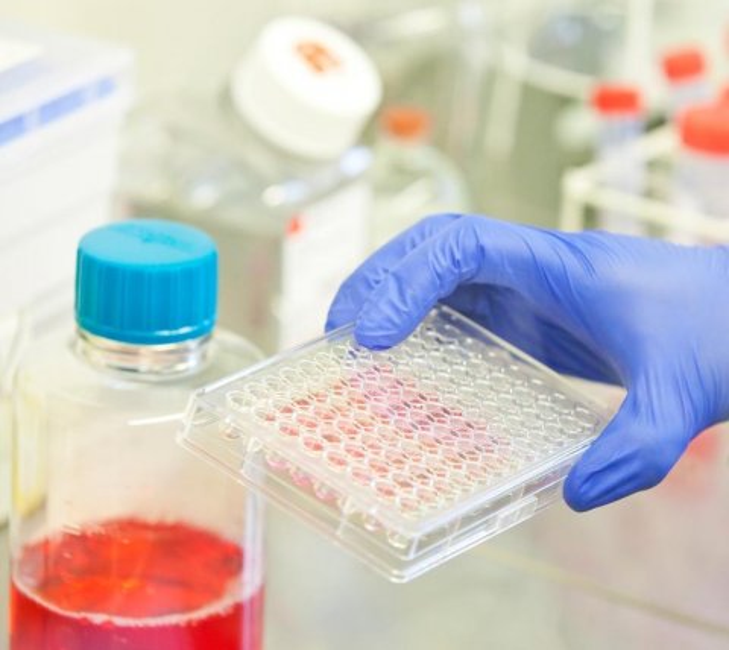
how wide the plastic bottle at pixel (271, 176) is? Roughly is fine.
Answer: That'd be about 0.11 meters.
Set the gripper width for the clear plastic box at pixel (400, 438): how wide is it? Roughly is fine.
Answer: Around 0.09 meters, I'd say.
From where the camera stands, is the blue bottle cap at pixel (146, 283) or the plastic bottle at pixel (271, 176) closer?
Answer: That's the blue bottle cap.
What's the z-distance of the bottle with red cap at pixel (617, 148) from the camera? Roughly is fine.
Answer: 1.09 meters from the camera.
